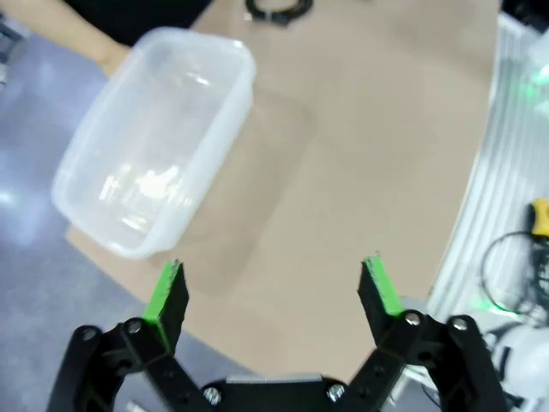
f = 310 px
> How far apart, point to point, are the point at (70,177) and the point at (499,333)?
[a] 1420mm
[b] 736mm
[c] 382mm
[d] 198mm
[b]
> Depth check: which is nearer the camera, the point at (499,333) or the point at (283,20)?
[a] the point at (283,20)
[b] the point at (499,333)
[b]
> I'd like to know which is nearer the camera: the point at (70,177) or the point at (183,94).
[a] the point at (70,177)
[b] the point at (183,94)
[a]
